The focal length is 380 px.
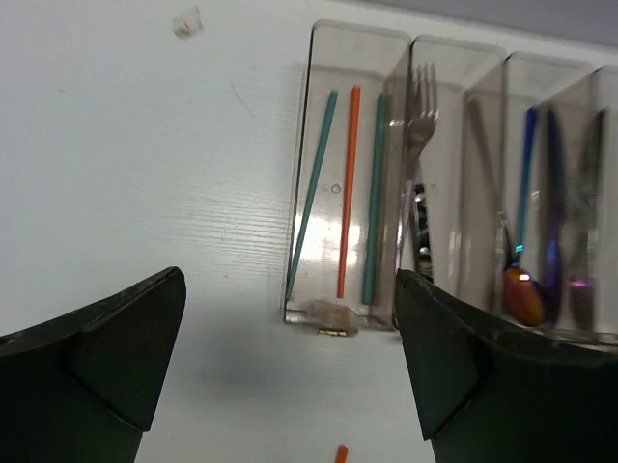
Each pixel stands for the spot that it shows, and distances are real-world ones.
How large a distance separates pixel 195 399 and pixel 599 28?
502 mm

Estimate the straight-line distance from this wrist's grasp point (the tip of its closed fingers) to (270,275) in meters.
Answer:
0.175

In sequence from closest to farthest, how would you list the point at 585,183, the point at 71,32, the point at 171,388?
the point at 171,388 < the point at 71,32 < the point at 585,183

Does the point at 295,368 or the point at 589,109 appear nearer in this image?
the point at 295,368

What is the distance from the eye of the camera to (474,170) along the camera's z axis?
0.353m

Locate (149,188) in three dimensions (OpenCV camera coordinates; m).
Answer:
(-0.129, -0.040, 0.319)

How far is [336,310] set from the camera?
0.289 m

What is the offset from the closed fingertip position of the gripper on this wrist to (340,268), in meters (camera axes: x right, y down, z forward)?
(0.039, 0.012, 0.179)

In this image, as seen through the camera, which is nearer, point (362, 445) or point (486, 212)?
point (362, 445)

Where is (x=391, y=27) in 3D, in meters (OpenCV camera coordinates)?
(0.086, -0.198, 0.359)

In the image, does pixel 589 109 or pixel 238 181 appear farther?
pixel 589 109

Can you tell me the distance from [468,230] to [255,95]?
0.229m

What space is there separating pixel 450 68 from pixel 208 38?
0.217m

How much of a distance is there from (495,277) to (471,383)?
0.951 ft

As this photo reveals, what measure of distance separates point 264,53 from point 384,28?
0.119m

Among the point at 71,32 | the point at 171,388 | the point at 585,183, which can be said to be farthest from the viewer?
the point at 585,183

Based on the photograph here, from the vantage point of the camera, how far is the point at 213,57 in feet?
1.105

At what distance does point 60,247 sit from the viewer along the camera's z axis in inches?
12.09

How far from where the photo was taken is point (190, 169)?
32.5 cm

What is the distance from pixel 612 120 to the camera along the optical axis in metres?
0.371

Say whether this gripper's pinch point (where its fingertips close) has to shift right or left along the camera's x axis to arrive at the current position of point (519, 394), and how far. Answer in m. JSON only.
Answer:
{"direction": "right", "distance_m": 0.042}

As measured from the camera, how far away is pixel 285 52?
0.344 metres

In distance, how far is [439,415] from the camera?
0.326ft

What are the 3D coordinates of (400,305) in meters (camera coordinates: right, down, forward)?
(0.036, 0.026, 0.140)

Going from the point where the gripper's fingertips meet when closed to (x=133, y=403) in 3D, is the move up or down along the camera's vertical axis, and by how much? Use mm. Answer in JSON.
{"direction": "down", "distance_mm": 31}

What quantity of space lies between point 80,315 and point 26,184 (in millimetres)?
282

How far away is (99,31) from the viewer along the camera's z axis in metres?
0.328
